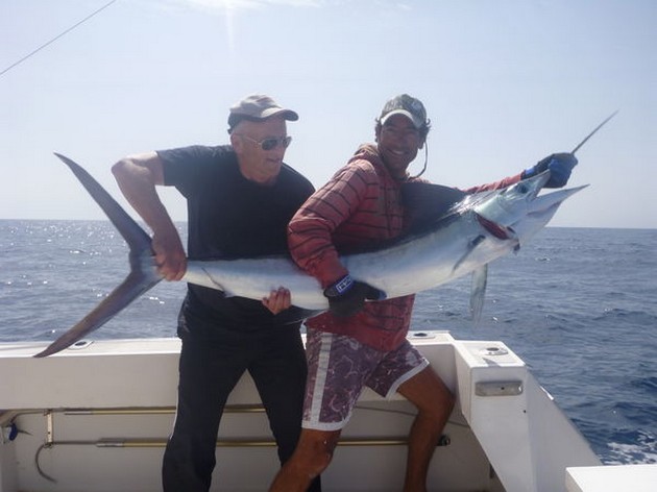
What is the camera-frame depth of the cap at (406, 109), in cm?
182.0
